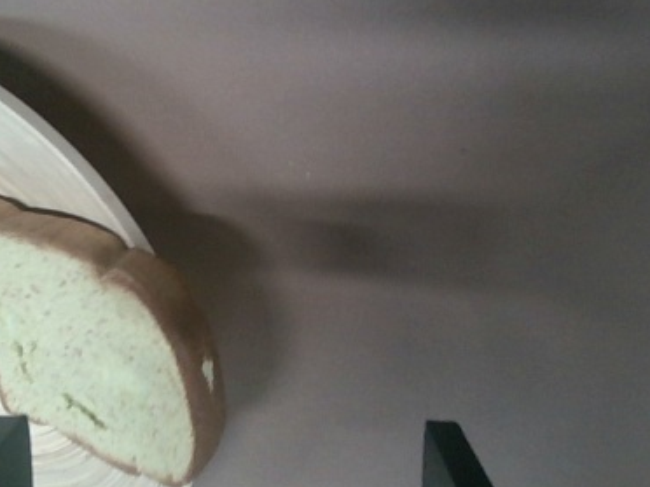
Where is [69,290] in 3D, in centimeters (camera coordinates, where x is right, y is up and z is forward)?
(-9.8, -1.8, 25.4)

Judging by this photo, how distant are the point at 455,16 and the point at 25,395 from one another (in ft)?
0.830

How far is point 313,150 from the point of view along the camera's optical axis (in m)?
0.259

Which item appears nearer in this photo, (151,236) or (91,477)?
(151,236)

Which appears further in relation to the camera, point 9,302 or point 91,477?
point 91,477

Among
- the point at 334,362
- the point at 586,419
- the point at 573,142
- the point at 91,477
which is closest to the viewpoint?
the point at 573,142

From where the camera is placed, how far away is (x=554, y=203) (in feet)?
0.795

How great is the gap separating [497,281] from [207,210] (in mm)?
120

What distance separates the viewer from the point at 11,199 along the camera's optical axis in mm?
286

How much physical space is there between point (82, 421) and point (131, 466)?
1.18 inches

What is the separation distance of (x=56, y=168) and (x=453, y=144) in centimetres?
14.9

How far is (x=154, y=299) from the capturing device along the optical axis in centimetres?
24.0

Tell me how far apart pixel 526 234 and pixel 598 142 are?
42mm

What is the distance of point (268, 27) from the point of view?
0.792ft

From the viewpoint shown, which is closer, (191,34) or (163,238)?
(191,34)

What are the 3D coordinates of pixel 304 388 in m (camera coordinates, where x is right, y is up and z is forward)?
(-0.010, -0.065, 0.313)

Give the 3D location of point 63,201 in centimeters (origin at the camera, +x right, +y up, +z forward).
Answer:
(-10.7, 1.7, 27.0)

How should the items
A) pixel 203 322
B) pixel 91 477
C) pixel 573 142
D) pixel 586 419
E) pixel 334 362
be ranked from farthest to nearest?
pixel 91 477
pixel 334 362
pixel 586 419
pixel 203 322
pixel 573 142

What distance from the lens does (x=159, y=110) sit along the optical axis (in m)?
0.270

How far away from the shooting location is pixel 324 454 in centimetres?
32.8

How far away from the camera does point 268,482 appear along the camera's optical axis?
0.348m

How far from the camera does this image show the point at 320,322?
294mm

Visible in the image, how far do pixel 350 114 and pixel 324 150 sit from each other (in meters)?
0.018
